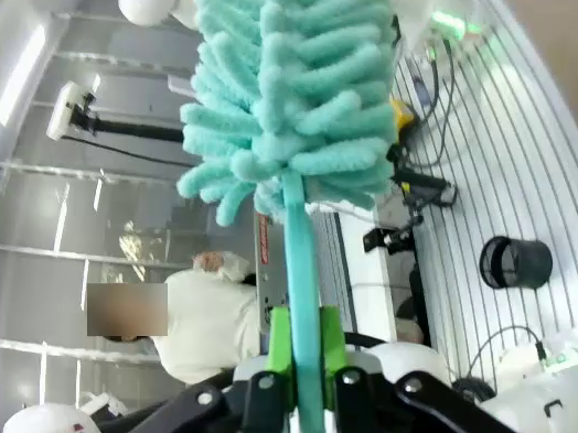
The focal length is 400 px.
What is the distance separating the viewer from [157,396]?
7.150 ft

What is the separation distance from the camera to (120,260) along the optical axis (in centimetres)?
244.4

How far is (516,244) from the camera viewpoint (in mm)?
520

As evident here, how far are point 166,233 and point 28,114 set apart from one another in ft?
4.84

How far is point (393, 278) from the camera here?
0.87 metres

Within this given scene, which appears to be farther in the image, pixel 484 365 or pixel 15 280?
pixel 15 280

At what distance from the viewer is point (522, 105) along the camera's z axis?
23.90 inches

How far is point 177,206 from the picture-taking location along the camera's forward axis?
2.77m

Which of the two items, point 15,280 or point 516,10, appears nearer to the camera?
point 516,10

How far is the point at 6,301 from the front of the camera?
197.7 cm

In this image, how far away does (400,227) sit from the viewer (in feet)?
2.77

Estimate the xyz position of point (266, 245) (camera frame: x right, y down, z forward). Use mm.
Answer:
(-60, 76, 1047)

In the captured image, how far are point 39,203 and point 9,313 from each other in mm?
773

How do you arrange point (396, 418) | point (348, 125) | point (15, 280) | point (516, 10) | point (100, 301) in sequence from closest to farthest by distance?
point (396, 418) < point (348, 125) < point (516, 10) < point (100, 301) < point (15, 280)

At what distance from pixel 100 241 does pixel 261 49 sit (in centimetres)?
262.1

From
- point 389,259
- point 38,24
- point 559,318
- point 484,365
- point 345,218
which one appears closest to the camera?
point 559,318

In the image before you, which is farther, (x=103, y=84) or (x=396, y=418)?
(x=103, y=84)

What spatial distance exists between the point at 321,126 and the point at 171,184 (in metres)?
2.85

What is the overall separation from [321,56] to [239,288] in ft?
5.09

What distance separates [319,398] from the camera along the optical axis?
0.387ft

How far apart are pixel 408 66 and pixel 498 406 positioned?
0.83m

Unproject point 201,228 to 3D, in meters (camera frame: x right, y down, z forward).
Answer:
(-0.622, 0.085, 2.767)

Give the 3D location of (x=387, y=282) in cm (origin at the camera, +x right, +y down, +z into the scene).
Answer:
(20.4, 13.6, 79.4)
